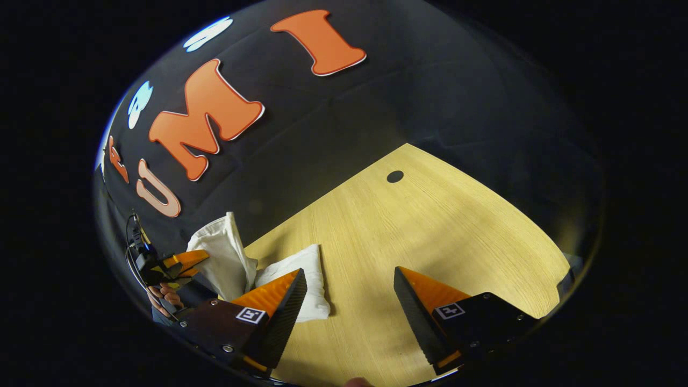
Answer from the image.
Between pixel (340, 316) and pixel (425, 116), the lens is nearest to pixel (340, 316).
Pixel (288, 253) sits 48.0cm from the camera.
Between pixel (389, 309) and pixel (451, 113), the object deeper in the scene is pixel (451, 113).
